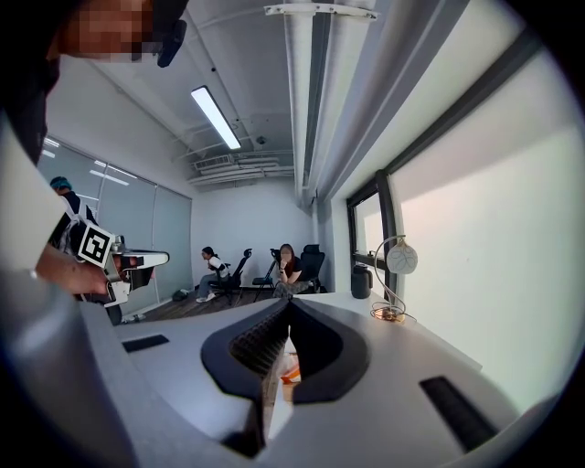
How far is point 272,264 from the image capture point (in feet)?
9.264

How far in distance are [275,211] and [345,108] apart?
2.595 meters

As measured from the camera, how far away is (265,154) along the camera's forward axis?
9.160 ft

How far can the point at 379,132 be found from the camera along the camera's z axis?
66.7 cm

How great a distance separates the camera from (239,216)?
3187mm

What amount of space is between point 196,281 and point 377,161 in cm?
423.5

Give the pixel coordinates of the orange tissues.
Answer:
(290, 371)

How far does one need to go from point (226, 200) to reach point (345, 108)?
3.212 meters

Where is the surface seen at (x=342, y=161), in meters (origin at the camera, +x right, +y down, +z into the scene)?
(0.560, -0.791, 1.382)

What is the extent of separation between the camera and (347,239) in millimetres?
2016

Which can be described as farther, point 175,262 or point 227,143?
point 175,262

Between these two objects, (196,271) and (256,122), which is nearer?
(256,122)

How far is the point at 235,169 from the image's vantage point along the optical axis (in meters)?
2.781

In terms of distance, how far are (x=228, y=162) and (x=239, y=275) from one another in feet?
7.831

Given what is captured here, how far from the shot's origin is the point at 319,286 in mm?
2190

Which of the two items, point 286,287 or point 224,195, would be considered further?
point 224,195

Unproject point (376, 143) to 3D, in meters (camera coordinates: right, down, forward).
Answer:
(0.571, -0.601, 0.755)

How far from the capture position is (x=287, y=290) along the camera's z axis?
5.752 feet
